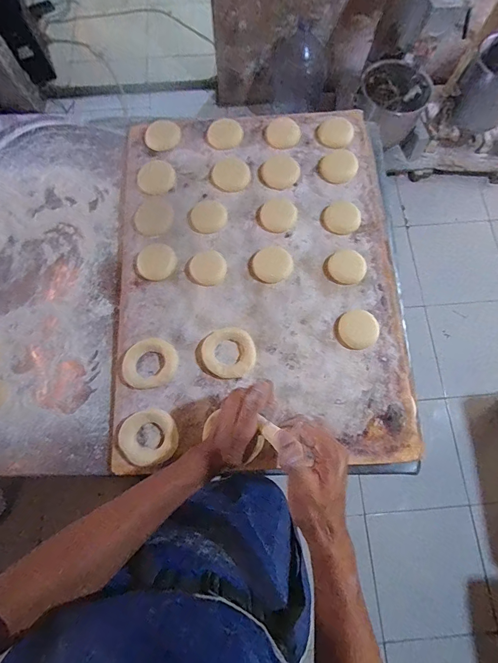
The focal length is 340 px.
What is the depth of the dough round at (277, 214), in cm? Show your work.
Edge pixels: (257, 216), (297, 216)
Actual span ~ 6.6 cm
Span in the image = 297 - 257 = 40 px
Depth = focal length * actual span / span in the image = 340 * 6.6 / 40 = 56.1 cm
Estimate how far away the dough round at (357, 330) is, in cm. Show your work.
Edge pixels: (334, 330), (380, 330)
Actual span ~ 6.6 cm
Span in the image = 380 - 334 = 46 px
Depth = focal length * actual span / span in the image = 340 * 6.6 / 46 = 48.8 cm
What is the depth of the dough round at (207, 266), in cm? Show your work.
Edge pixels: (187, 268), (227, 268)
Actual span ~ 6.3 cm
Span in the image = 227 - 187 = 40 px
Depth = focal length * actual span / span in the image = 340 * 6.3 / 40 = 53.5 cm
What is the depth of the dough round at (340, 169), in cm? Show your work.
Edge pixels: (317, 167), (358, 167)
Actual span ~ 7.0 cm
Span in the image = 358 - 317 = 41 px
Depth = focal length * actual span / span in the image = 340 * 7.0 / 41 = 58.0 cm
